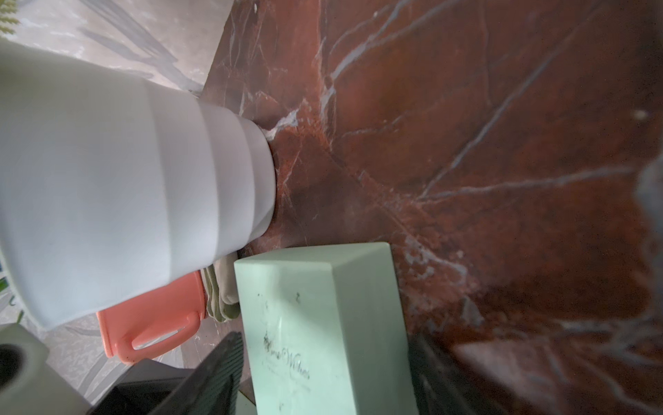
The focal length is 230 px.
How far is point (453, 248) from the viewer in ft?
0.265

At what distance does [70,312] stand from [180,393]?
0.290 ft

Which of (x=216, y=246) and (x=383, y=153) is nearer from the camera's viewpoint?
(x=383, y=153)

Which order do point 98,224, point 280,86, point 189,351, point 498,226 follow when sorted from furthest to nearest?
point 189,351 → point 280,86 → point 98,224 → point 498,226

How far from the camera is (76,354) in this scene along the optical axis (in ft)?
1.934

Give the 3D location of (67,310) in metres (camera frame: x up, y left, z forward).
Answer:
(-0.043, 0.116, 0.105)

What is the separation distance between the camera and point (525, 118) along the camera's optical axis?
0.207 feet

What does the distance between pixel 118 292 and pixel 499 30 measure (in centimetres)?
18.5

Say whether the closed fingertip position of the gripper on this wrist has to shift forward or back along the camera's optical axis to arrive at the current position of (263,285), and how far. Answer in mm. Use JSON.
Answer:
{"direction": "forward", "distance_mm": 23}

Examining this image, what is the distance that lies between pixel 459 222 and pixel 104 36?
0.313 metres

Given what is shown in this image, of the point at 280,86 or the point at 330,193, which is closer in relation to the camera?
the point at 330,193

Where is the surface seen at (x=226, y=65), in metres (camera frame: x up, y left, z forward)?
(0.116, 0.085, 0.203)

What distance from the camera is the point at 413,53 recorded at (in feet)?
0.274

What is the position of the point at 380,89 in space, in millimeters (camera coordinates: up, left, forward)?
(45, -23, 95)

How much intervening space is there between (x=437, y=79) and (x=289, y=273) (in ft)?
0.285

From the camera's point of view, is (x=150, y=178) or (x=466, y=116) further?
(x=150, y=178)

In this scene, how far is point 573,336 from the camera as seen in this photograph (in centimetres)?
6.1

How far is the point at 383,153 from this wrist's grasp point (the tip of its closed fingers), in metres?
0.076

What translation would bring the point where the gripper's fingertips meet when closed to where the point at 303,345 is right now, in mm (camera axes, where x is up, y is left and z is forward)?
(-2, 9, 1)

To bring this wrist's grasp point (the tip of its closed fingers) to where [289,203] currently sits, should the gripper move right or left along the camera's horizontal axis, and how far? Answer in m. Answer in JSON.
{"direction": "left", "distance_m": 0.024}

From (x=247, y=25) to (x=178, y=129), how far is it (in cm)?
10.2

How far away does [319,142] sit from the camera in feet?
0.413

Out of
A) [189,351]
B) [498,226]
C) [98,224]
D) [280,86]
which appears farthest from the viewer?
[189,351]

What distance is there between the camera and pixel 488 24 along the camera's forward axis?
0.067 meters

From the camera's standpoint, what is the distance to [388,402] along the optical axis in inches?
3.40

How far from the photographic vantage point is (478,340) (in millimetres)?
78

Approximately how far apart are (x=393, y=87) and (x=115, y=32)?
26.3cm
